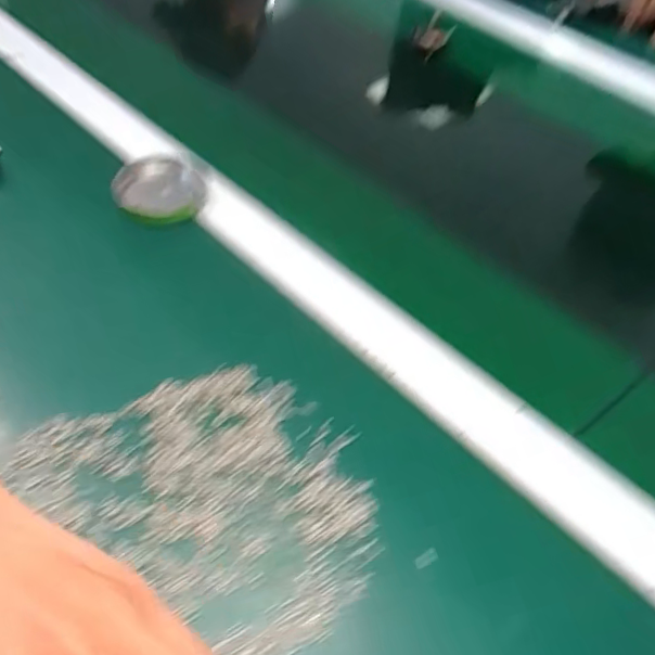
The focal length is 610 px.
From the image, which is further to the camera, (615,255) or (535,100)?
(615,255)

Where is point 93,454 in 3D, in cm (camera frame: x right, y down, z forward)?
(-12.4, 6.8, 30.3)

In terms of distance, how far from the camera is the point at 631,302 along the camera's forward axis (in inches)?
39.60

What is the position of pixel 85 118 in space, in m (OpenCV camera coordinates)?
(-0.202, -0.166, 0.512)

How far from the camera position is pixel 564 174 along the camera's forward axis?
37.09 inches

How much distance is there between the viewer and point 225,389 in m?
0.342

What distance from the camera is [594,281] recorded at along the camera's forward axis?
40.05 inches

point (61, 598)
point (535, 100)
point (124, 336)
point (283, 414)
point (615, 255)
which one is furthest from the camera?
point (615, 255)

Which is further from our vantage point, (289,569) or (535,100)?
(535,100)

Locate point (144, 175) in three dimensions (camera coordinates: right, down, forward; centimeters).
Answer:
(-14.0, -10.9, 46.8)

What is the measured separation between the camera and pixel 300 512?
0.986 ft

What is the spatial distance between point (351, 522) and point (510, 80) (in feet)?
2.301

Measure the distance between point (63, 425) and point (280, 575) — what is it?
5.52 inches

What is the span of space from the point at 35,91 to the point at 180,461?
39.6 cm

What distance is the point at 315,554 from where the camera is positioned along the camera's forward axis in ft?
0.940

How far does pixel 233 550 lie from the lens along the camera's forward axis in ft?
0.921

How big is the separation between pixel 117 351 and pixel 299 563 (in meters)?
0.277

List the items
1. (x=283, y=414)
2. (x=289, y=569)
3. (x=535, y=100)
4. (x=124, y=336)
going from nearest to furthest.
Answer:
(x=289, y=569) → (x=283, y=414) → (x=124, y=336) → (x=535, y=100)

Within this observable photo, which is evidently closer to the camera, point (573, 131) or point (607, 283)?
point (573, 131)

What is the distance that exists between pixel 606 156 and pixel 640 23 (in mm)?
175

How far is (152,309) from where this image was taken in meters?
0.469

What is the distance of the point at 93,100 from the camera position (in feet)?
1.696

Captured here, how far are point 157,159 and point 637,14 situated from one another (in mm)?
564
